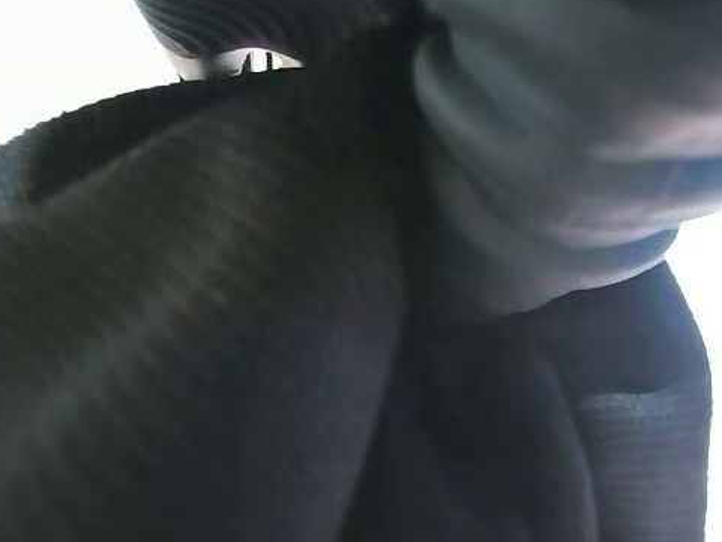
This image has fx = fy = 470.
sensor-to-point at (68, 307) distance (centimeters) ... 5.4
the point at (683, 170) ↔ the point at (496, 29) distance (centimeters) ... 4.7
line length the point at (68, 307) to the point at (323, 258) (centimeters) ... 3.0
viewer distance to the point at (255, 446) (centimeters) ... 4.7
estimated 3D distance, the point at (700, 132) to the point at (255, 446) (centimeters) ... 8.9
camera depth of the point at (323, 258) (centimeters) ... 5.5
